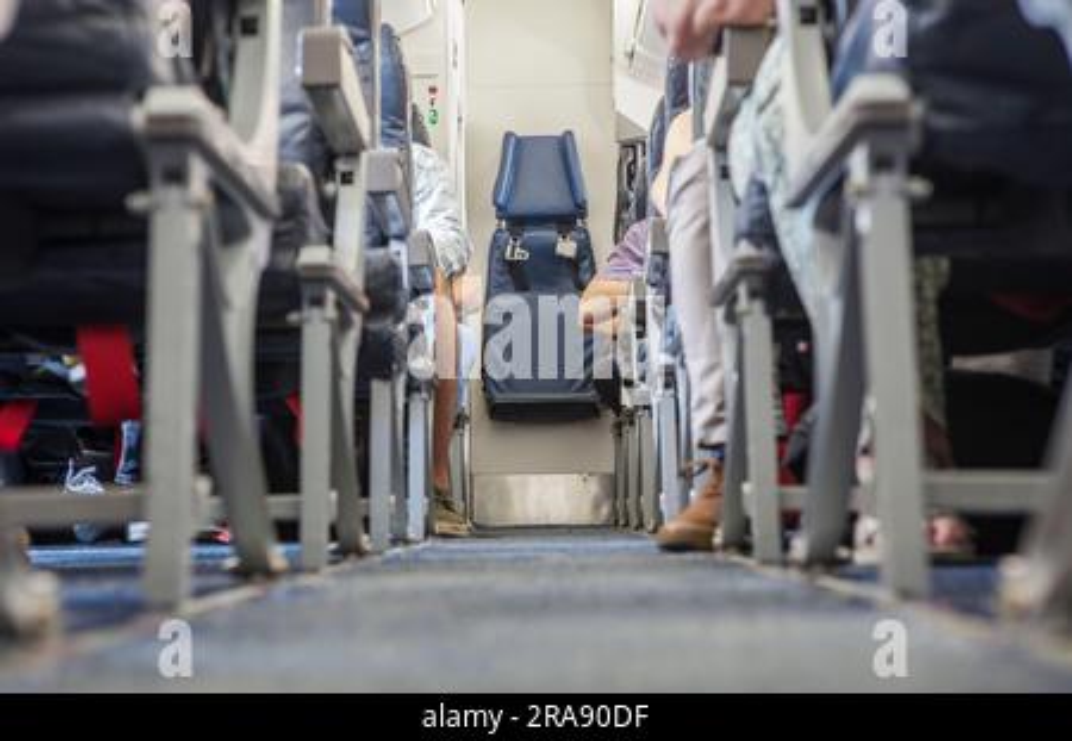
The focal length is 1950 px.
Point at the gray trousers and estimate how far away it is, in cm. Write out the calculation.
Location: (696, 294)
Edge pixels: (687, 156), (708, 446)
Span in pixels = √((708 - 687)² + (446 - 156)²) = 291 px
True span ≈ 46.0 cm
Depth = focal length × true span / span in pixels = 1950 × 46.0 / 291 = 308.2 cm
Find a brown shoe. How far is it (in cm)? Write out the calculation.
Location: (696, 520)
Edge pixels: (672, 551), (720, 465)
Span in pixels = √((720 - 672)² + (551 - 465)²) = 98 px
True span ≈ 14.5 cm
Depth = focal length × true span / span in pixels = 1950 × 14.5 / 98 = 288.5 cm
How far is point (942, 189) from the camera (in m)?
2.304
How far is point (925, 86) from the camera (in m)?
2.125
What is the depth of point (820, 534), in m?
2.274
